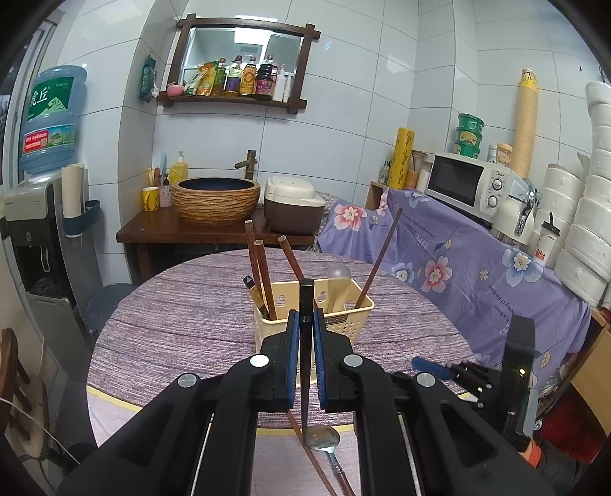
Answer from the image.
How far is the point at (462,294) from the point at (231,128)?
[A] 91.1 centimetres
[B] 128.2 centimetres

B

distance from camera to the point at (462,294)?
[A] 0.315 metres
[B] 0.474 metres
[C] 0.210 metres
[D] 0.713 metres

D

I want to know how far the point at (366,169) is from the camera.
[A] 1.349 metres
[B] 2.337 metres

A

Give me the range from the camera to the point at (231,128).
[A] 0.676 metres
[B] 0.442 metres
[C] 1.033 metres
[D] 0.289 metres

C

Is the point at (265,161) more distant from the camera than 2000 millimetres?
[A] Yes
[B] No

B

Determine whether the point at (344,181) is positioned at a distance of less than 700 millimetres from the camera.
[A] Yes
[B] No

B

